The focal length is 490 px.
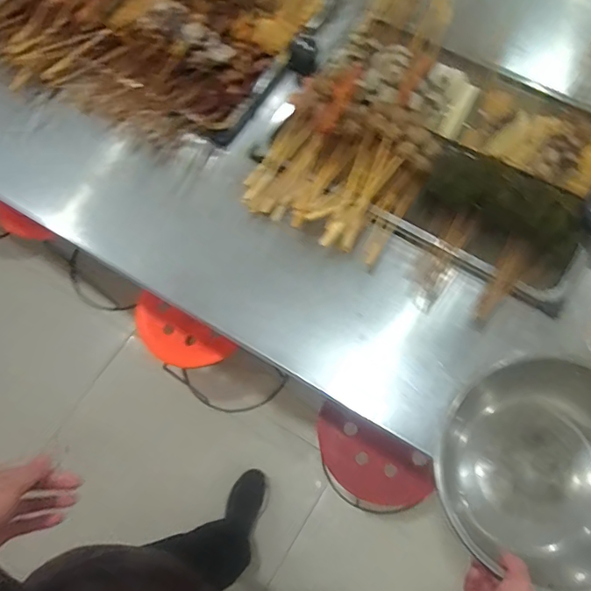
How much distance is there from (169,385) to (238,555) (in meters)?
0.667

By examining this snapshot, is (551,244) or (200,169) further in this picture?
(200,169)

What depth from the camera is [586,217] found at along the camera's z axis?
79.3cm

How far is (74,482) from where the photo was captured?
24.59 inches

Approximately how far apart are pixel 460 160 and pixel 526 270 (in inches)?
9.03

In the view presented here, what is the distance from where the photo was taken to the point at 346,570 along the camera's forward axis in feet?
4.533

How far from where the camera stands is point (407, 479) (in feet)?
3.393

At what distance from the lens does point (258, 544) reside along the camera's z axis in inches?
57.58

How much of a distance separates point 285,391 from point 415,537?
2.007 feet

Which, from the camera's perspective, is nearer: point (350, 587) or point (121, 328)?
point (350, 587)

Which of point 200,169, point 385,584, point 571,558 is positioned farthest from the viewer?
point 385,584

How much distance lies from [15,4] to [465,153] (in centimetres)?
102.0

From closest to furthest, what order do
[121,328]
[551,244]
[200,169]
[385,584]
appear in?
[551,244] → [200,169] → [385,584] → [121,328]

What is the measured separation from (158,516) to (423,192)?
130.1 cm

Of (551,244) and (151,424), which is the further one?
(151,424)

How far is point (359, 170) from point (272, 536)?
1.141 meters

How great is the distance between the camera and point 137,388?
5.759 feet

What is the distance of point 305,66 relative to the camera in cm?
102.8

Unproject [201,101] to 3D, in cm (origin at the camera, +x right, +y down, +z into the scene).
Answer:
(-18.1, -38.2, 105.1)

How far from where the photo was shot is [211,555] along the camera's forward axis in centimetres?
118.6

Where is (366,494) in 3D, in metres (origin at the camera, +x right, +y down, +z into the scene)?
(0.164, 0.457, 1.073)

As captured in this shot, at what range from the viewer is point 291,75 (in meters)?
1.048

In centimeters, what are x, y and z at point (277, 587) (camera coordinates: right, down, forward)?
(-5.3, 86.5, 139.0)
